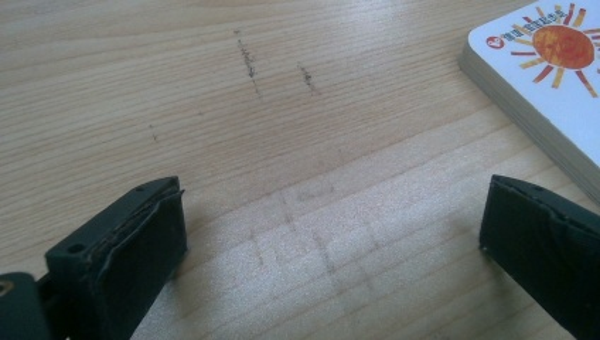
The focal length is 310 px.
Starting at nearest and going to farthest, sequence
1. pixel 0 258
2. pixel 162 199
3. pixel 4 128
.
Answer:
pixel 162 199
pixel 0 258
pixel 4 128

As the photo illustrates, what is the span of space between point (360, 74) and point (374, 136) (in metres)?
0.031

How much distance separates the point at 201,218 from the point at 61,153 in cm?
6.1

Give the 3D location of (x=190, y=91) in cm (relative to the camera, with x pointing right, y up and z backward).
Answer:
(-4.5, 3.2, -12.4)

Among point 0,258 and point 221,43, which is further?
point 221,43

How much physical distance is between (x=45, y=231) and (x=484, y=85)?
0.166m

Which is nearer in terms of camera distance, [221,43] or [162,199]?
[162,199]

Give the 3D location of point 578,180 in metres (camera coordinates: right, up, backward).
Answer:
(0.094, -0.004, -0.103)

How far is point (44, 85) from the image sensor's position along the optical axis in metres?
0.126

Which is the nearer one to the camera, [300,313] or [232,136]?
[300,313]

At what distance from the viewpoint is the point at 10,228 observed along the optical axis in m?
0.100

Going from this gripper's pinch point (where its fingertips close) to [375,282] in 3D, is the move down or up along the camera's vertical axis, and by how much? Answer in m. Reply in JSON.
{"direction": "down", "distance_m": 0.026}

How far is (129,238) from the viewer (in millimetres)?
62

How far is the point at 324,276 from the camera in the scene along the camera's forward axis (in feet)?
0.303

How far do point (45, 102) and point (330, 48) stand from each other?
0.119 m

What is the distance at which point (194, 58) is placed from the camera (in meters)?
0.132

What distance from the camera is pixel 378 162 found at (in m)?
0.109

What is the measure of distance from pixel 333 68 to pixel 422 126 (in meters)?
0.044

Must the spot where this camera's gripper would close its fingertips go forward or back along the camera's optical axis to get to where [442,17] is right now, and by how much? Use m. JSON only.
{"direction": "forward", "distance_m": 0.029}

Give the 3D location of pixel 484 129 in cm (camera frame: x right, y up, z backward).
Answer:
(6.9, 1.5, -11.5)

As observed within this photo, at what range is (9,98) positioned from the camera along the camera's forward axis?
0.123 metres

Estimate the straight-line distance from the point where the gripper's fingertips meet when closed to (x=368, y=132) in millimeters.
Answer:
27

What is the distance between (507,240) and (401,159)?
43mm

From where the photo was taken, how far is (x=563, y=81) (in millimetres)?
110

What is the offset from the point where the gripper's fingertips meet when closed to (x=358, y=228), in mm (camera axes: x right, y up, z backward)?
(9, -11, 15)

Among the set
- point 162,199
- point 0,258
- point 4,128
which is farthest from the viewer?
point 4,128

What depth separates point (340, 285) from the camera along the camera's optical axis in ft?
0.299
